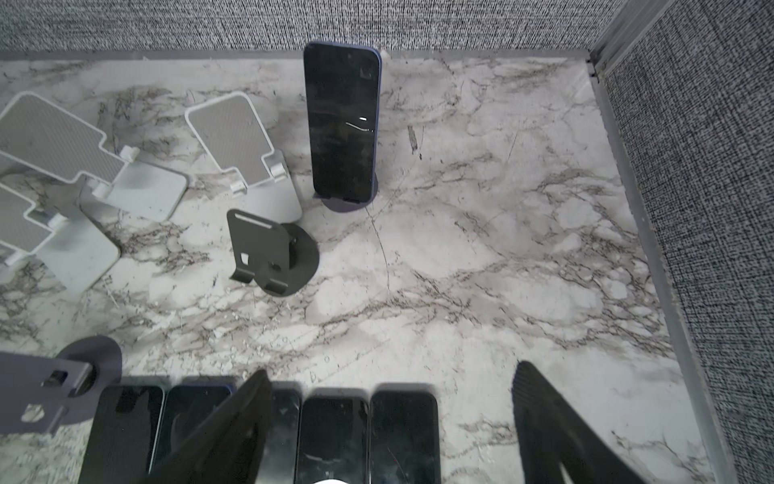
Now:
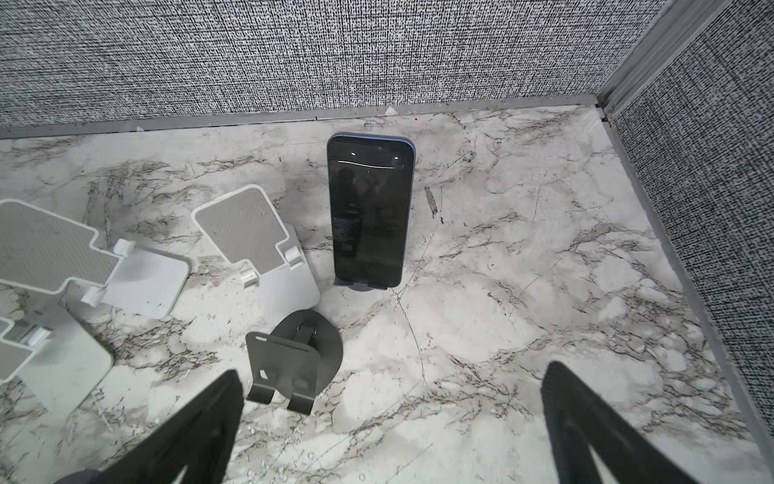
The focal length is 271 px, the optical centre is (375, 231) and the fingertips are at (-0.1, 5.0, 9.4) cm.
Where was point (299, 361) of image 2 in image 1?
[274, 246]
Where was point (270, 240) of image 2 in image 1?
[256, 152]
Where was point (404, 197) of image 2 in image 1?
[371, 109]
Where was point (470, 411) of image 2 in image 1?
[426, 316]
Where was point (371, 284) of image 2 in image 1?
[346, 199]
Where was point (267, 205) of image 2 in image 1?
[253, 115]
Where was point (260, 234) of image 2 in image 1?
[247, 144]
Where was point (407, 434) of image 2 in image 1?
[369, 330]
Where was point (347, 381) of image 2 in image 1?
[320, 285]
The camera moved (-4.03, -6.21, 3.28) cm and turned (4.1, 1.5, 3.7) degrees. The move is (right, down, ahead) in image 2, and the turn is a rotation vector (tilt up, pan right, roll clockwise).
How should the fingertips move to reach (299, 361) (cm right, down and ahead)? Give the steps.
Match in image 1: (274, 246)
Lens distortion: small
With the camera's turn undone = (274, 246) rotated by (-4.1, -1.5, -3.7) degrees = (267, 273)
Disparity in y = 273 − 361 = -88 px
Pixels from centre = 273 − 231 = 42 px
Depth = (focal length × move down − pixels from centre × move ahead) / disparity = (271 × (-6.21) − 42 × 3.28) / (-88) = (-1682.91 − 137.76) / (-88) = -1820.67 / (-88) = 20.7 cm
Right of the camera ≈ -5.8 cm
Down from the camera ≈ 9.3 cm
Offset = (right, down, depth) − fingertips = (-5.8, 9.3, 20.7) − (-0.1, 5.0, 9.4) = (-5.7, 4.3, 11.3) cm
Would the fingertips close on that exact spot? no
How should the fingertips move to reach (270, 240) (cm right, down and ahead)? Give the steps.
Match in image 1: (256, 152)
Lens distortion: small, but non-square pixels can throw off triangulation
Depth ≈ 27.8 cm
Right of the camera = (x − centre x) × depth / focal length = (270 − 375) × 27.8 / 271 = -10.8 cm
Down from the camera = (y − centre y) × depth / focal length = (240 − 231) × 27.8 / 271 = 0.9 cm
Offset = (right, down, depth) − fingertips = (-10.8, 0.9, 27.8) − (-0.1, 5.0, 9.4) = (-10.7, -4.1, 18.4) cm
Would the fingertips close on that exact spot? no
